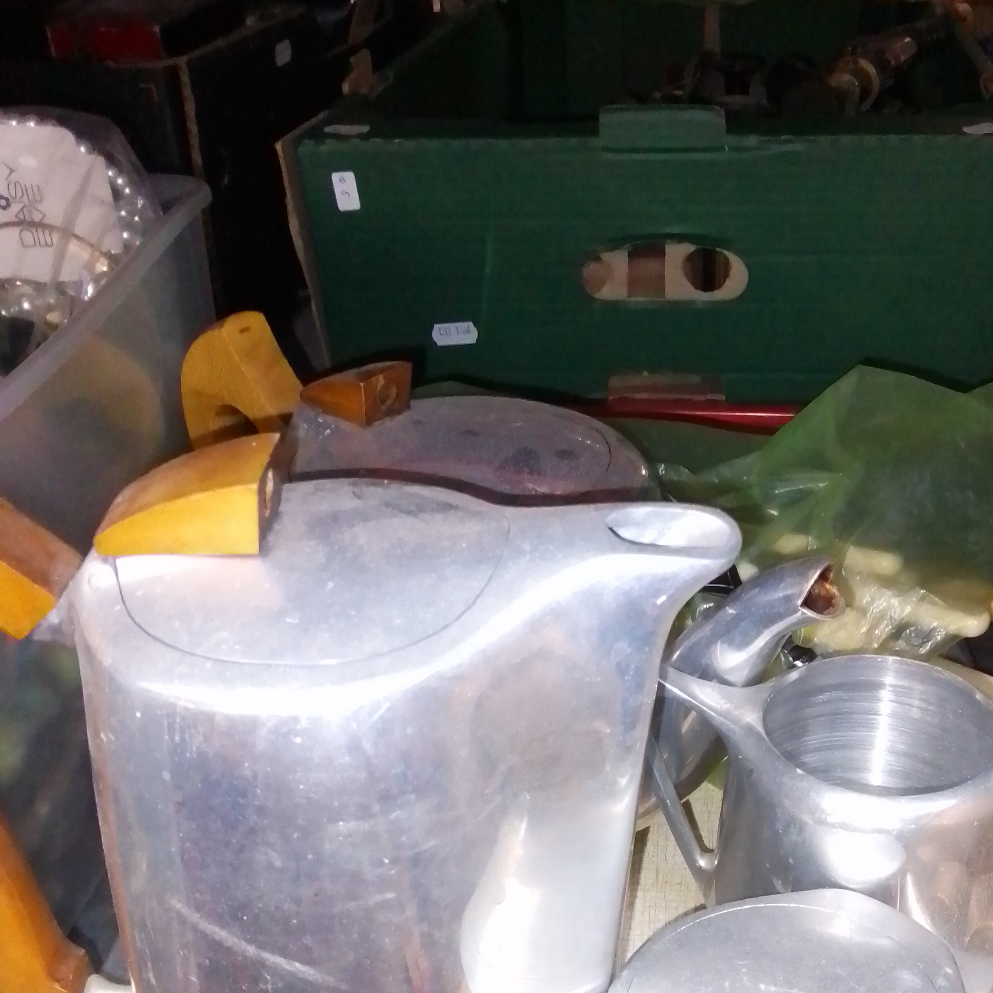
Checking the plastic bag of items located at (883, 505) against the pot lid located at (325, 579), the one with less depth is the pot lid.
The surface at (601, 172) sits 0.744 metres from the camera.
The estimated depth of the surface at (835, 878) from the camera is 0.513 metres.
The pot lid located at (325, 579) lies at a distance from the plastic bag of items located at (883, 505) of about 0.320 metres.
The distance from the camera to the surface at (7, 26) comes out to 0.868 metres.
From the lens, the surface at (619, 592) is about 0.439 metres away.
